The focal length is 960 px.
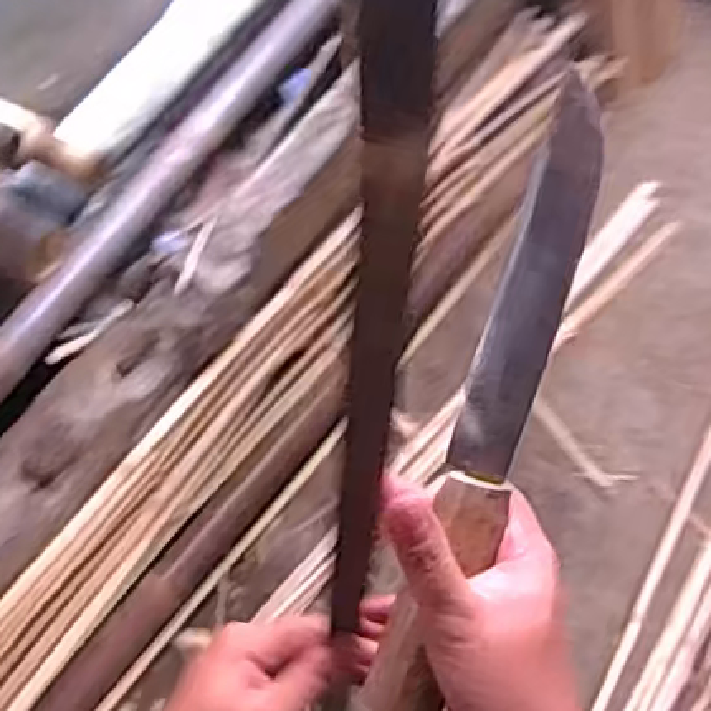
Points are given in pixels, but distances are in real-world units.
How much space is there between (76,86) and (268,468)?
79.4 centimetres

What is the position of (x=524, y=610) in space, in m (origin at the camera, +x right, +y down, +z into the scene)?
(0.071, 0.108, 0.399)

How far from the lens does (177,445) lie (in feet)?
5.016

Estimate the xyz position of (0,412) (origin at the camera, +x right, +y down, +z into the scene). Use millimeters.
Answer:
(-517, 84, 1379)

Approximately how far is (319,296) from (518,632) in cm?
130.3

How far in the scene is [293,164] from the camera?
160.5cm

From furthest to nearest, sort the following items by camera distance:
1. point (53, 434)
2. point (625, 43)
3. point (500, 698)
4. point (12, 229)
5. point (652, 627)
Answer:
point (625, 43), point (652, 627), point (53, 434), point (12, 229), point (500, 698)

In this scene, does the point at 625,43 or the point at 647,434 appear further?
the point at 625,43

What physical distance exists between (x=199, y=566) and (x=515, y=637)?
1221 millimetres

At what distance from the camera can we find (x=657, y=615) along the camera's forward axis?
158.2 cm

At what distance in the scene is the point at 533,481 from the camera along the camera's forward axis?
1699 millimetres

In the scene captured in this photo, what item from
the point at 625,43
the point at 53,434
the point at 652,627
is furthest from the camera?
the point at 625,43

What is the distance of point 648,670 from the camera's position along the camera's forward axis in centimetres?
154.2

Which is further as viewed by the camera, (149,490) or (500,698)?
(149,490)

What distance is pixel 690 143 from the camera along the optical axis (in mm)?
2049

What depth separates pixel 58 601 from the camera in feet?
4.672

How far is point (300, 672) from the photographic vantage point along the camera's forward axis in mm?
496

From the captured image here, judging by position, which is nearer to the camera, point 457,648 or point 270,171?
point 457,648

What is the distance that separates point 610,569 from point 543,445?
9.82 inches

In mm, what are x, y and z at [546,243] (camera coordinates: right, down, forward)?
(82, -47, 427)

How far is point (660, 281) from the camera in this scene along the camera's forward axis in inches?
73.97

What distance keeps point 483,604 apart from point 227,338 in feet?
3.943

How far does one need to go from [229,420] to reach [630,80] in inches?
44.78
